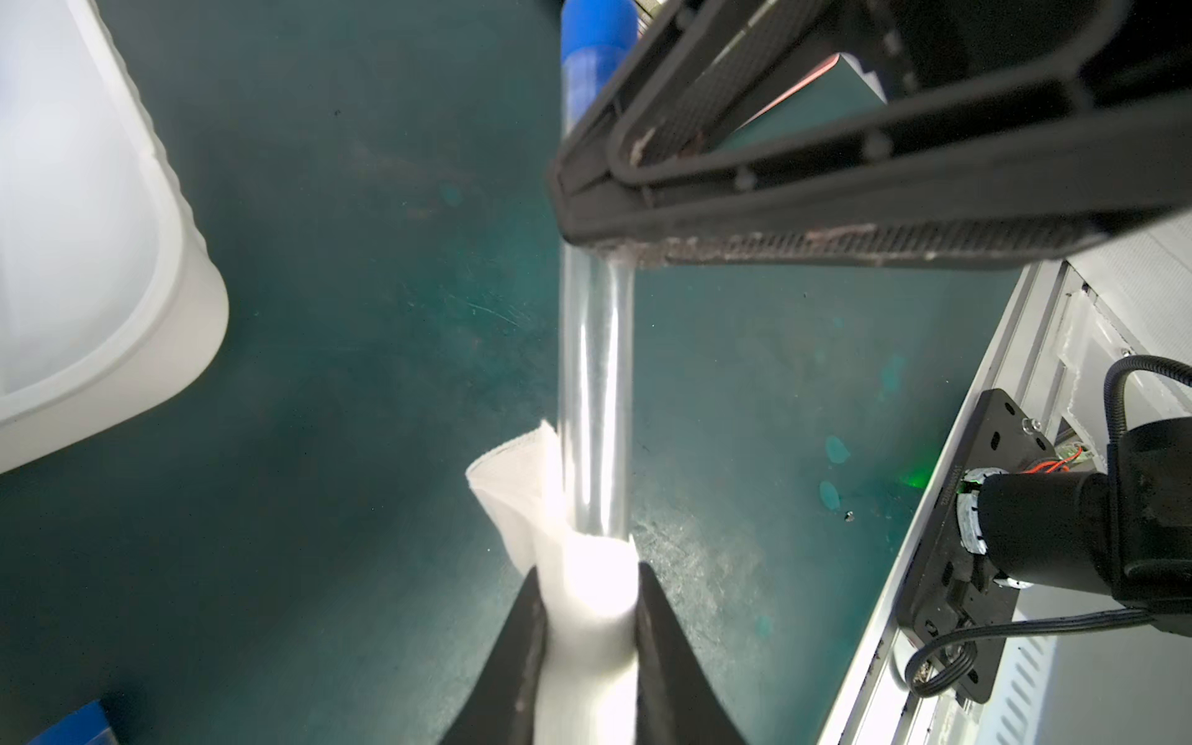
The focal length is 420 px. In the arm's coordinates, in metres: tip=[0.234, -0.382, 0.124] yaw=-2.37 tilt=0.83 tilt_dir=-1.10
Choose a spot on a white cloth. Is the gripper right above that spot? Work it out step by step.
White cloth: pixel (585, 709)
Spot straight below the gripper: (590, 595)
Error right in the image ≈ -0.003 m
Error up in the image ≈ -0.016 m
Image right, in the arm's axes = (cos(yaw), sin(yaw)) = (cos(-2.37), sin(-2.37)) = (-0.717, -0.697)
Image up, in the arm's axes = (-sin(yaw), cos(yaw)) = (0.697, -0.717)
Move = error right * image right + error up * image up = -0.003 * (-0.717, -0.697) + (-0.016) * (0.697, -0.717) = (-0.009, 0.014) m
New position = tip + move = (0.234, -0.382) + (-0.009, 0.014) = (0.225, -0.368) m
Distance to move = sqrt((-0.009)^2 + 0.014^2) = 0.017 m
Lined up (within 0.02 m)? 0.017 < 0.02, so yes
